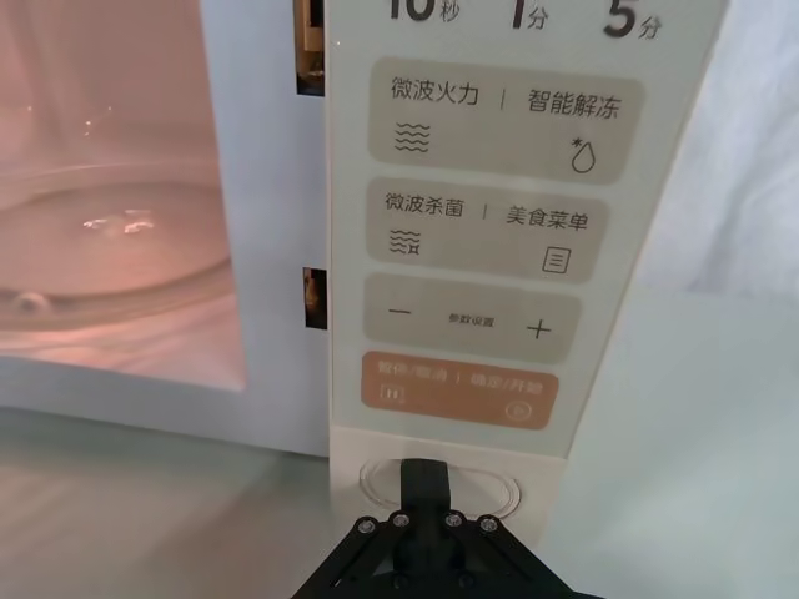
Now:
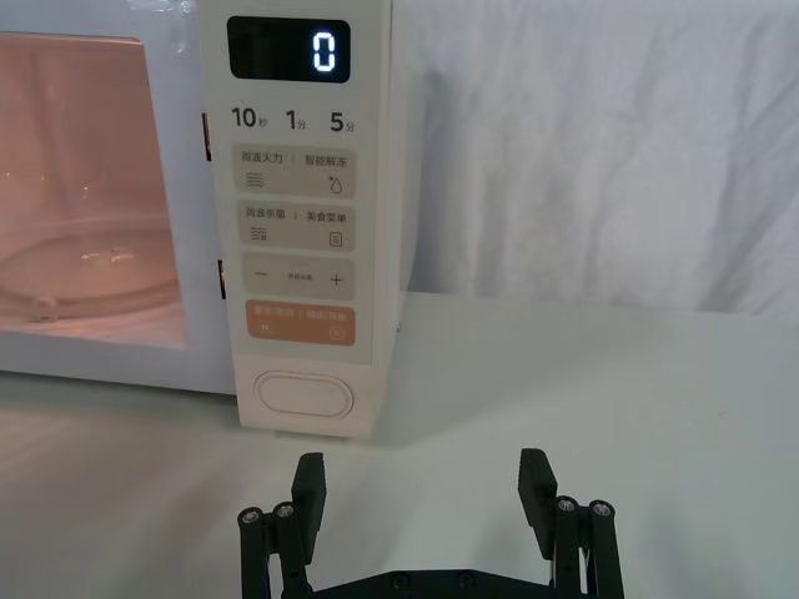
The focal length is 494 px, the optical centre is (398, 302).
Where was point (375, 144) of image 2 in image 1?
[695, 69]
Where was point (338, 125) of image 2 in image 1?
[624, 22]
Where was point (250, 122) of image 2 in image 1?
[421, 12]
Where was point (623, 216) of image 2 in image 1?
[784, 179]
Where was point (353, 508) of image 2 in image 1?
out of view
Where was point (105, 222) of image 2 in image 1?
[115, 171]
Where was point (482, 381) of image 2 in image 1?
[643, 421]
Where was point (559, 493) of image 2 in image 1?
out of view
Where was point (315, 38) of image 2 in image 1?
out of view
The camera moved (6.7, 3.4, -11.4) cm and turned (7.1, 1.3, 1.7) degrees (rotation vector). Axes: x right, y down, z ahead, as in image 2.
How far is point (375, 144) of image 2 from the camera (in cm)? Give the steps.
Same point in image 1: (695, 69)
Lens distortion: small
With the camera's turn undone = (695, 69) rotated by (-7.1, -1.3, -1.7) degrees = (660, 135)
Shift in x = 660 - 375 = 285 px
Pixels from centre = 660 - 398 = 262 px
Depth = (focal length * move right - pixels from centre * move ahead) / shift = (494 * 6.7 - 262 * (-11.4)) / 285 = (3309.8 - (-2986.8)) / 285 = 6296.6 / 285 = 22.1 cm
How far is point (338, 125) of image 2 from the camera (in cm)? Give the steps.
Same point in image 1: (624, 22)
Lens distortion: small
With the camera's turn undone = (624, 22) rotated by (-7.1, -1.3, -1.7) degrees = (591, 94)
Shift in x = 591 - 338 = 253 px
Pixels from centre = 591 - 398 = 193 px
Depth = (focal length * move right - pixels from centre * move ahead) / shift = (494 * 6.7 - 193 * (-11.4)) / 253 = (3309.8 - (-2200.2)) / 253 = 5510 / 253 = 21.8 cm
